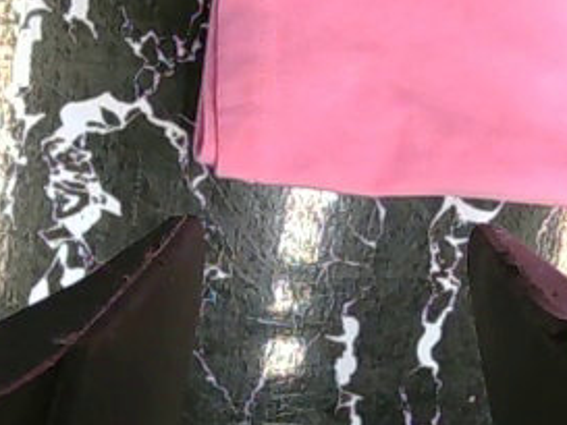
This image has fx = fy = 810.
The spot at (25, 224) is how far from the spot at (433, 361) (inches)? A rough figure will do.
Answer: 6 inches
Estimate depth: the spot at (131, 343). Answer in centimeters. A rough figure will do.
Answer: 10 centimeters
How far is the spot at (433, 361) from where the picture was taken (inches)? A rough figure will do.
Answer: 13 inches
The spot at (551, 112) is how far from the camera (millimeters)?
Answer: 297 millimeters
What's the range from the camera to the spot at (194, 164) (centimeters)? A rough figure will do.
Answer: 28 centimeters
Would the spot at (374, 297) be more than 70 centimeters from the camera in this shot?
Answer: No
